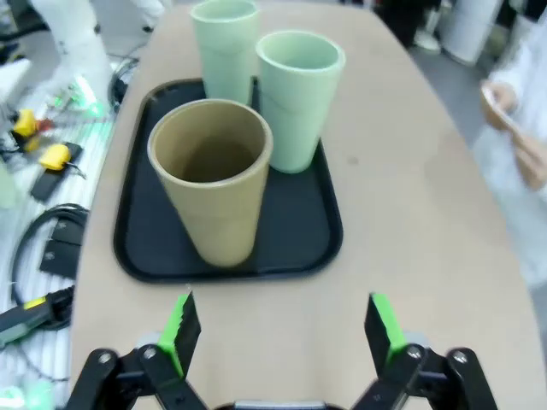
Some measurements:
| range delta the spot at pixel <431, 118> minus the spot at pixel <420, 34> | -75.3 in |
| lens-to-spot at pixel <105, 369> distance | 3.2 in |
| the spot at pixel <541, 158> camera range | 13.6 in |
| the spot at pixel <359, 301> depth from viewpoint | 12.6 in |
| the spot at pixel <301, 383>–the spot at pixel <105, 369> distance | 9.3 in |
